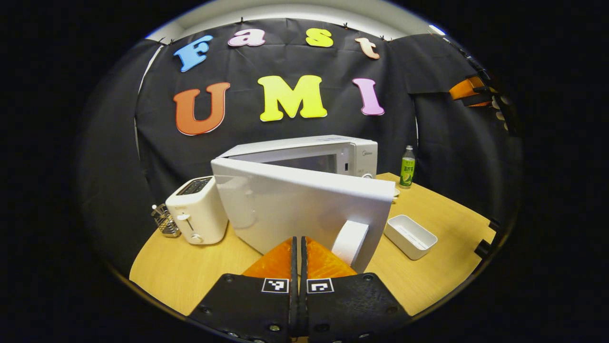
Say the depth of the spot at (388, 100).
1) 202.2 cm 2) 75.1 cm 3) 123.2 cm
2

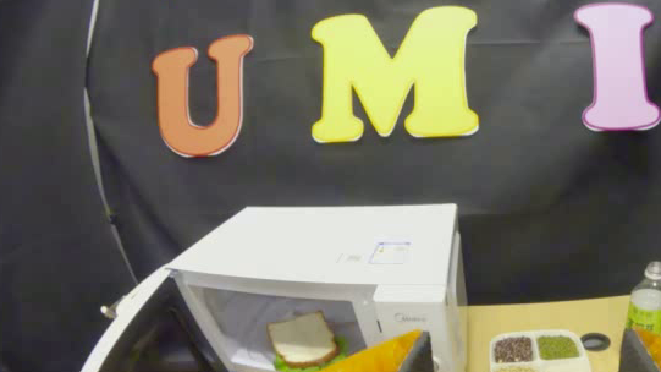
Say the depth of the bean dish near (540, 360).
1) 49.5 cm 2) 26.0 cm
1

